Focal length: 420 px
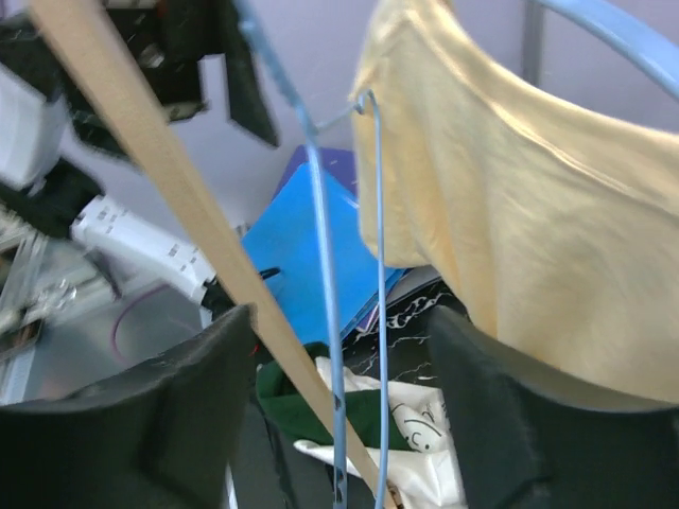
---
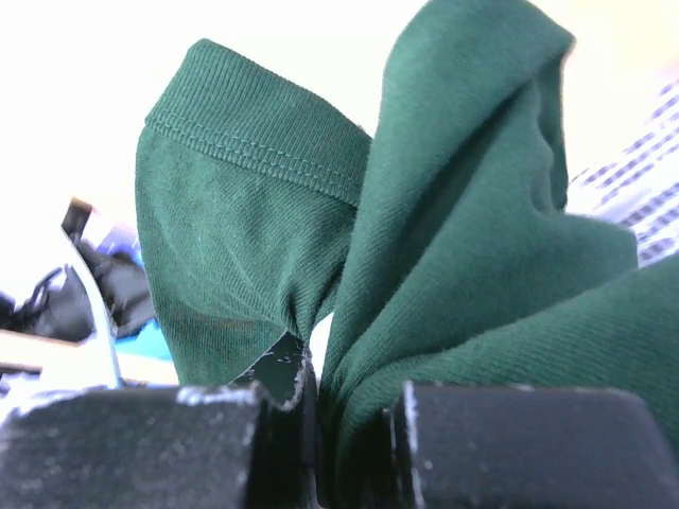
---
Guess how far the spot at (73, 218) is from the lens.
0.425 meters

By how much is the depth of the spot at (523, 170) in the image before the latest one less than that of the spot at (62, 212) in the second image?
0.209 meters

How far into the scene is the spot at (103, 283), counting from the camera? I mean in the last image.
0.380 meters

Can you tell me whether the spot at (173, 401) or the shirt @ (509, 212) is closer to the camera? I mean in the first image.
the spot at (173, 401)

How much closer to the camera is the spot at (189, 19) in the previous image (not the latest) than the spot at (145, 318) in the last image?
0.092 meters

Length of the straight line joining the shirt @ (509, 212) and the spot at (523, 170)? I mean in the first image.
0.036 meters

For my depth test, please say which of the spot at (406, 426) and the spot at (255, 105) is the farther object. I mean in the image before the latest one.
the spot at (406, 426)

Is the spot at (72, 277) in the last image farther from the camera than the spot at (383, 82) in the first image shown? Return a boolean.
true

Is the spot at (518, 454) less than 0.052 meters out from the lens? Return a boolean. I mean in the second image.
true

